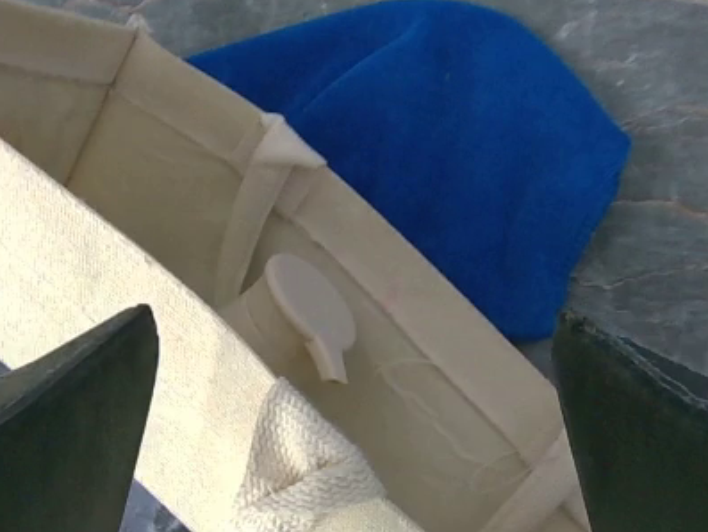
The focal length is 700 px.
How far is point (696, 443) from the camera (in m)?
0.086
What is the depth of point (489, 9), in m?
0.316
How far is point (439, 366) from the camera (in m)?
0.313
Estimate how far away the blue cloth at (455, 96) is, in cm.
31.3
